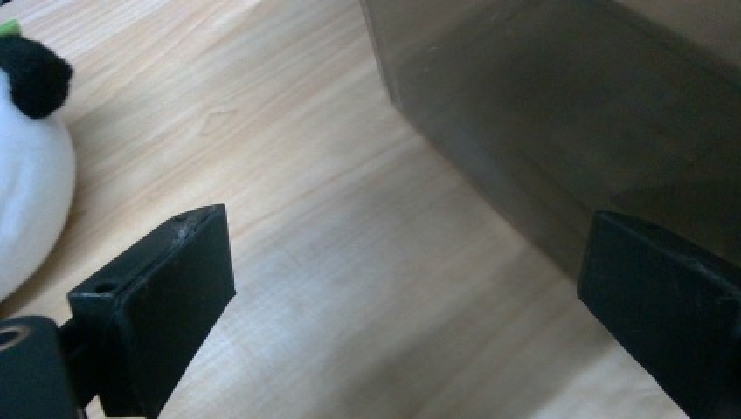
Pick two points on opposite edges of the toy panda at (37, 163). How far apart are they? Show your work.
True size: about 8.6 cm
Opposite edges: (37, 42), (37, 267)
Size in the image = 267 - 42 = 225 px
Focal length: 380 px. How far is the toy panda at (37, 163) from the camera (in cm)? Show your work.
Distance = focal length * true size / size in the image = 380 * 8.6 / 225 = 14.5 cm
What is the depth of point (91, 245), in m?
0.17
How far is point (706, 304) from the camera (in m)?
0.06
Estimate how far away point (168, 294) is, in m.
0.07
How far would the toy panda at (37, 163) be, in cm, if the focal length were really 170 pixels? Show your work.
Distance = focal length * true size / size in the image = 170 * 8.6 / 225 = 6.5 cm
